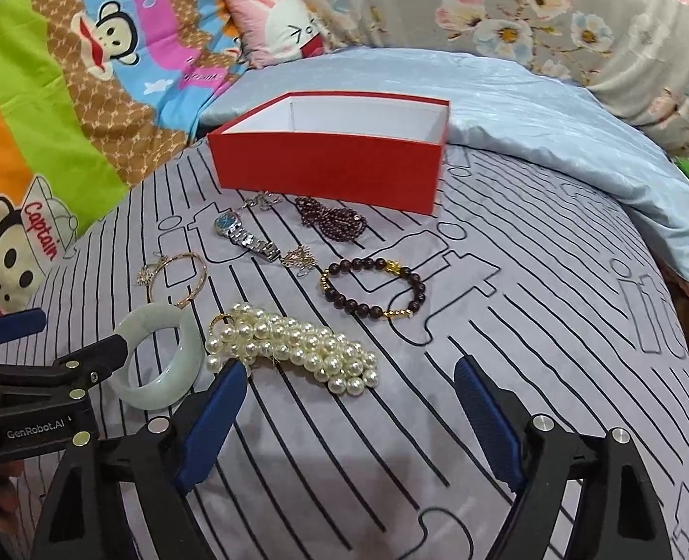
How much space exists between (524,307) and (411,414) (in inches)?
4.25

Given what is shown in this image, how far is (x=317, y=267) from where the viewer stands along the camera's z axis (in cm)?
21.5

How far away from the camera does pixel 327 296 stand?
195 mm

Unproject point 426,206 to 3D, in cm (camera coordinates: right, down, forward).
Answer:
(6.9, -6.2, 24.6)

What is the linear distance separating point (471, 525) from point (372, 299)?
0.481ft

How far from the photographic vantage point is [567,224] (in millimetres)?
241

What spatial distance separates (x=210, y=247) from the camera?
240 mm

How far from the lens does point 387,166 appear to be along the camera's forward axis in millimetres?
231

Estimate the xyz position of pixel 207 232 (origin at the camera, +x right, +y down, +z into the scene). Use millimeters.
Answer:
(-125, -44, 255)

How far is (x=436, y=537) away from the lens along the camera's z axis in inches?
3.80

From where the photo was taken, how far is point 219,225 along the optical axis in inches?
9.90

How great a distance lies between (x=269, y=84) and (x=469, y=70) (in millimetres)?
602

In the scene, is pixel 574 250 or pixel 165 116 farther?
pixel 165 116

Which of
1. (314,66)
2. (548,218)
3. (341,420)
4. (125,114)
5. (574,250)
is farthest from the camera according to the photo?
(314,66)

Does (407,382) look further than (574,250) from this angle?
No

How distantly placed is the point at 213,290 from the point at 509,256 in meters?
0.226

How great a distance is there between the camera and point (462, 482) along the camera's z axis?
114 mm
